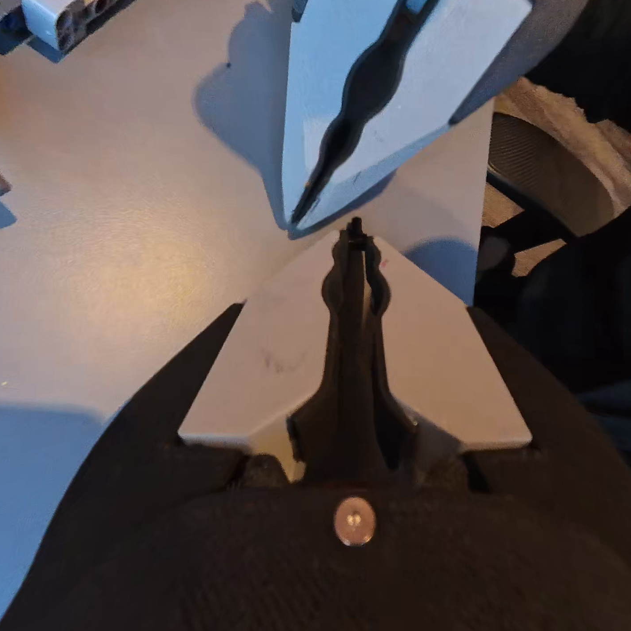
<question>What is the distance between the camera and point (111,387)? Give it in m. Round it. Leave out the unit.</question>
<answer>0.11</answer>
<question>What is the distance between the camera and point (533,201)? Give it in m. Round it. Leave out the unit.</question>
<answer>0.29</answer>
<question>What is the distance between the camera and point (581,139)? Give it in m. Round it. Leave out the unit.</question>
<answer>1.78</answer>
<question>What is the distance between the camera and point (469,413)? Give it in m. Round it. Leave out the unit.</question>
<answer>0.07</answer>
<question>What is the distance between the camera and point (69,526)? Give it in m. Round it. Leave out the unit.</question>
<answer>0.06</answer>
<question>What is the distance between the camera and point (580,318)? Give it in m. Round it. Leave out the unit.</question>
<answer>0.22</answer>
